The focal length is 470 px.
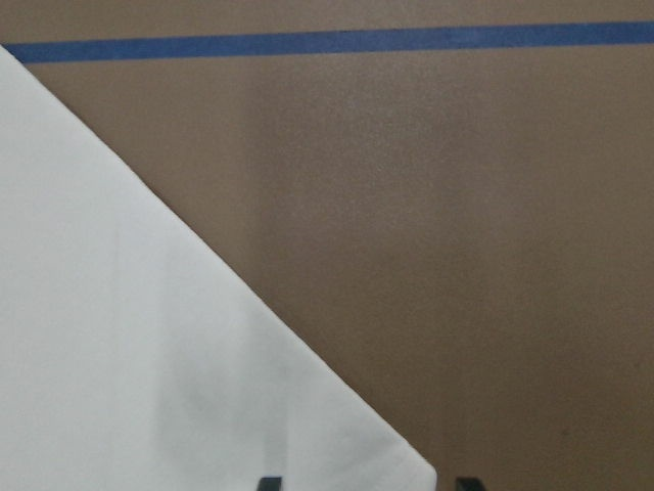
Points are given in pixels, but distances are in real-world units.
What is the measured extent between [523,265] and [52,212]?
7.30 inches

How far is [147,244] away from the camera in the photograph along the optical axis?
185 millimetres

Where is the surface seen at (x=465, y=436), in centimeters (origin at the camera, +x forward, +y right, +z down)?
(16.4, 4.8, 6.7)

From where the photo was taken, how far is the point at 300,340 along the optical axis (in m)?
0.173

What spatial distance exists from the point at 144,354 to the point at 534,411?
142 millimetres

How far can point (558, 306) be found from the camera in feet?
0.557

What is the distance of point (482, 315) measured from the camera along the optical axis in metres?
0.171

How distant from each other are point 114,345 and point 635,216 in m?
0.200

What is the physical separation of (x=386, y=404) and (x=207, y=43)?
163 mm

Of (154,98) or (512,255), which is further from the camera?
(154,98)

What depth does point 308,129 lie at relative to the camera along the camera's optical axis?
0.190 m

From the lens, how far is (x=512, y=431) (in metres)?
0.163

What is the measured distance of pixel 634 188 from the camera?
0.577ft

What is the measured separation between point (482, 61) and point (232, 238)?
0.123 m

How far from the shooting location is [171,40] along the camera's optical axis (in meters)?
0.203

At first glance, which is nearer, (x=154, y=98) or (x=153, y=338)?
(x=153, y=338)

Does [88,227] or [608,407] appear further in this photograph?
[88,227]

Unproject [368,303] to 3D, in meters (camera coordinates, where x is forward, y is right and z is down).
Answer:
(0.175, 0.015, 0.022)

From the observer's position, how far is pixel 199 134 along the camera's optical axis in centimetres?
19.3

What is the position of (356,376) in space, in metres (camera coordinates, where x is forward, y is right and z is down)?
(0.170, 0.010, 0.048)

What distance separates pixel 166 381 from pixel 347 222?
0.090 meters
